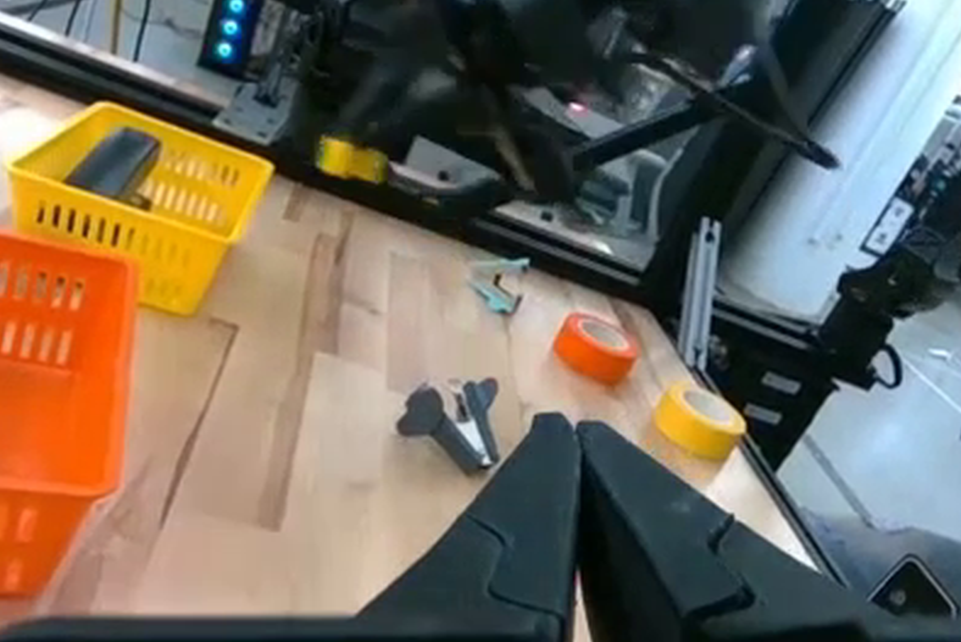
1. Is the horizontal gap from the tape roll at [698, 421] to the right edge bigger than half the image width?
A) yes B) no
B) no
2. If the frame stays fixed, which way must the picture move to put the tape roll in the centre, right or left?
A) left B) right
A) left
